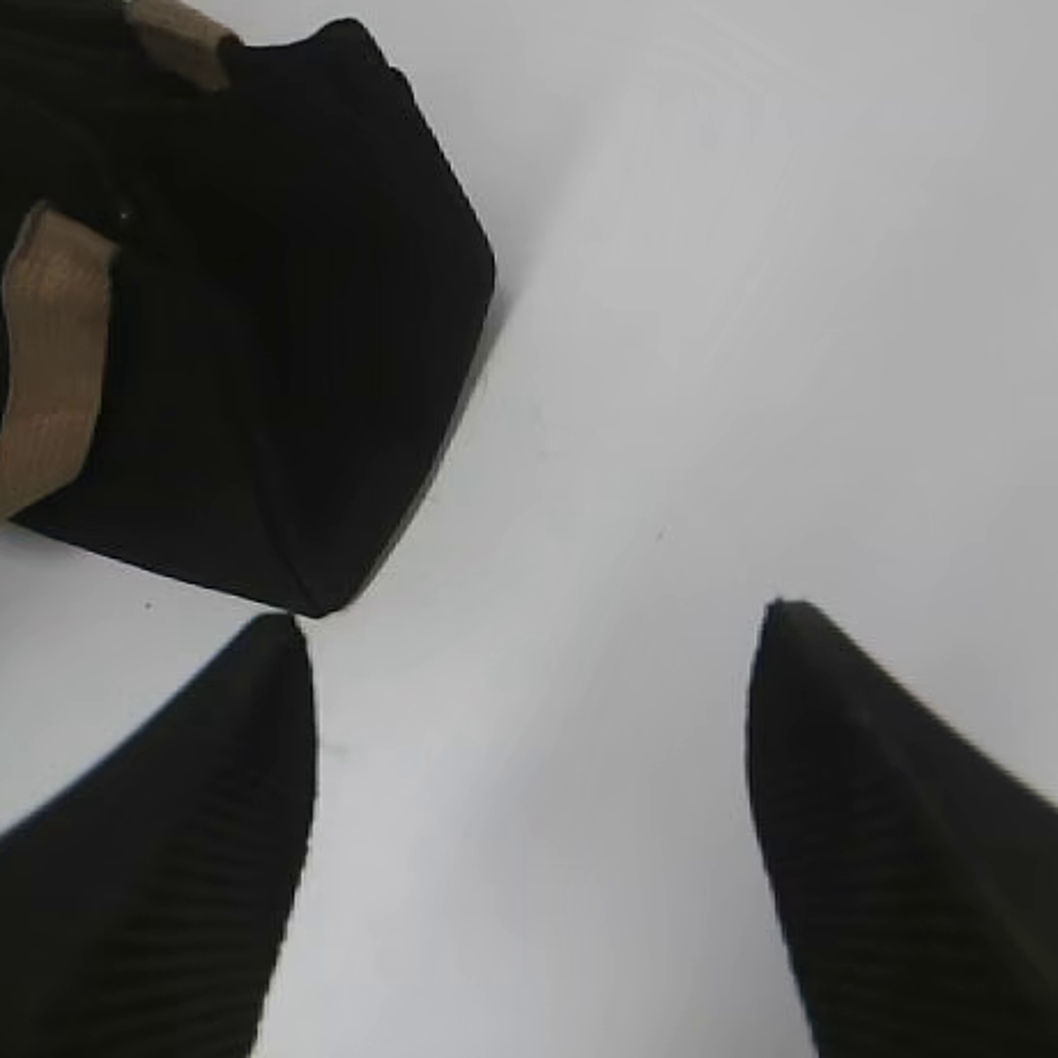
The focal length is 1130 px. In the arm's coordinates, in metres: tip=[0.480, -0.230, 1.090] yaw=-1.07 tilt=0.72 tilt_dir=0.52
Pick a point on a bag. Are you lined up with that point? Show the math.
Bag: at (224, 300)
Where the gripper would land, going straight down: (536, 776)
Offset right in the image ≈ -0.076 m
Offset up in the image ≈ 0.110 m
Image right, in the arm's axes = (cos(yaw), sin(yaw)) = (cos(-1.07), sin(-1.07)) = (0.480, -0.877)
Image up, in the arm's axes = (-sin(yaw), cos(yaw)) = (0.877, 0.480)
Move = offset right × image right + offset up × image up = -0.076 × (0.480, -0.877) + 0.110 × (0.877, 0.480) = (0.060, 0.119) m
Goal = tip + move = (0.480, -0.230) + (0.060, 0.119) = (0.540, -0.111) m
Distance to move = √(0.060² + 0.119²) = 0.133 m
Lined up (within 0.02 m)? 0.133 ≥ 0.02, so no
